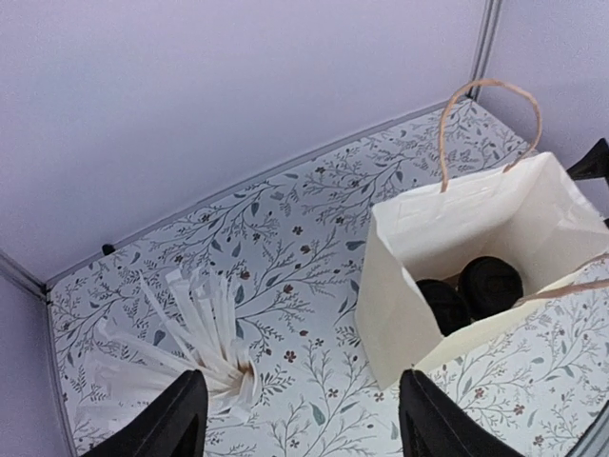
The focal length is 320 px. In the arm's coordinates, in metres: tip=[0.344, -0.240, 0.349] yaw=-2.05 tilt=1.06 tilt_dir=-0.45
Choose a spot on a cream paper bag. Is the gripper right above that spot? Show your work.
Cream paper bag: at (428, 238)
Where the gripper would land: (319, 415)
Gap right in the picture ≈ 0.118 m
Gap up in the picture ≈ 0.155 m
Picture right, in the arm's axes = (cos(yaw), sin(yaw)) = (cos(-2.05), sin(-2.05)) = (-0.461, -0.887)
Picture up, in the arm's axes = (-sin(yaw), cos(yaw)) = (0.887, -0.461)
Move = gap right × picture right + gap up × picture up = 0.118 × (-0.461, -0.887) + 0.155 × (0.887, -0.461) = (0.083, -0.176) m
Target = tip + move = (0.344, -0.240) + (0.083, -0.176) = (0.427, -0.416) m
Distance to move = √(0.083² + (-0.176)²) = 0.195 m
Lined up (within 0.02 m)? 0.195 ≥ 0.02, so no
